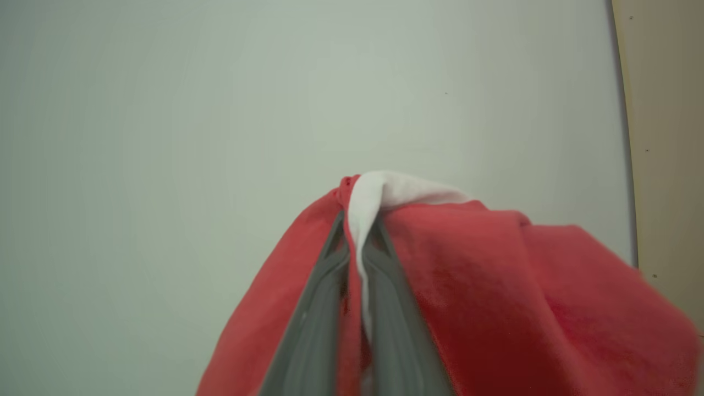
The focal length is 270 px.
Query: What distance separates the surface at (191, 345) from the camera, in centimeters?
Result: 36.6 cm
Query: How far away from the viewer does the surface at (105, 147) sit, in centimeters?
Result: 36.2 cm
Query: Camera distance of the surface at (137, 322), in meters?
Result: 0.341 m
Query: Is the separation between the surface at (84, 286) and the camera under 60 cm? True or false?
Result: true
